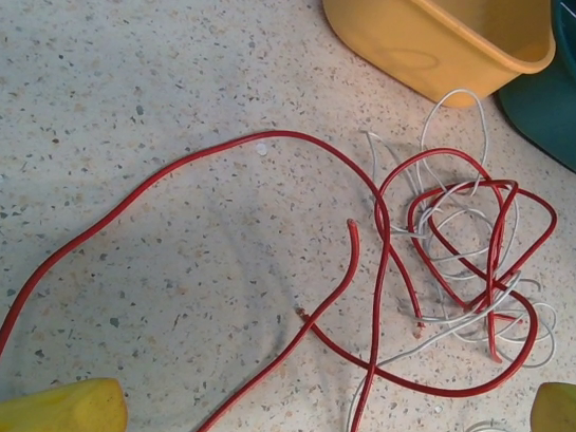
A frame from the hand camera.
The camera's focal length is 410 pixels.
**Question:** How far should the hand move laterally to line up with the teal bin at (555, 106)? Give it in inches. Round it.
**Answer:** Just about 6 in right.

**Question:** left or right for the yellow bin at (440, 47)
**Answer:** That's right.

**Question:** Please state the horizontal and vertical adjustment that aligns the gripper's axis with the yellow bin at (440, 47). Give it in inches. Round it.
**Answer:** Go 3 in right and 3 in up.

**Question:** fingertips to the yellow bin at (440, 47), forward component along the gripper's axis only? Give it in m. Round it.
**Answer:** Close to 0.21 m.

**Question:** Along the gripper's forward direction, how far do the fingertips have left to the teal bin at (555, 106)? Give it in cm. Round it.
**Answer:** Still 25 cm.

